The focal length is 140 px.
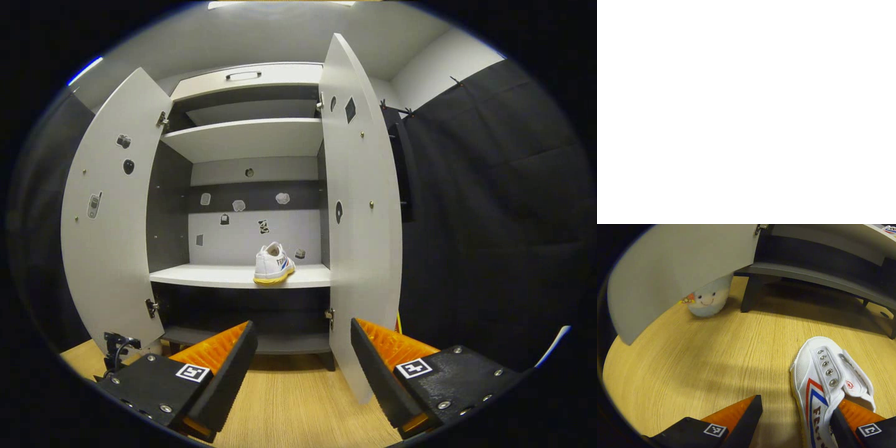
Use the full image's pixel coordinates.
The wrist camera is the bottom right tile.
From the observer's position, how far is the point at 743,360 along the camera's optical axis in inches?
8.27

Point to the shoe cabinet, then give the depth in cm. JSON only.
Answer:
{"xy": [835, 265], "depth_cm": 37.4}

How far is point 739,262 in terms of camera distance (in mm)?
180

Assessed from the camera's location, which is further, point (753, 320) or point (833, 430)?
point (753, 320)

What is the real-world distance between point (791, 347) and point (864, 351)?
177mm

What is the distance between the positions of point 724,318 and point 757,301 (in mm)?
120

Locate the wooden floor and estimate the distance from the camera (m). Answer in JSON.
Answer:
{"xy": [701, 366], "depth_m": 0.203}

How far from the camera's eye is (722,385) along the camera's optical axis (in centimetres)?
17.7

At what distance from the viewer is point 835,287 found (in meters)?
0.208

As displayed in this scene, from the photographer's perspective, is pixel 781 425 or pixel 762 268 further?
pixel 762 268

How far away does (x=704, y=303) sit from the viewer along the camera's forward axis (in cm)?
26.7

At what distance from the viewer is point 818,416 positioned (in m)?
0.092

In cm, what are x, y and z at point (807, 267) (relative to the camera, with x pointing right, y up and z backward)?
(15.2, 22.3, -30.2)

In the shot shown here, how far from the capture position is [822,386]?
11.0 cm

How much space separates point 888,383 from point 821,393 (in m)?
0.204

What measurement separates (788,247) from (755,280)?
0.297 metres

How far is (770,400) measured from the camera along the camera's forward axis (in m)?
0.155

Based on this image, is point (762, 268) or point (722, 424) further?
point (762, 268)

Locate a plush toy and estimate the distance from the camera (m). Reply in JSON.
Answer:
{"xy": [708, 298], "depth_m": 0.260}

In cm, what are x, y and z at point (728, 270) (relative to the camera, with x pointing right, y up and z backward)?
(-3.1, 9.8, -16.3)
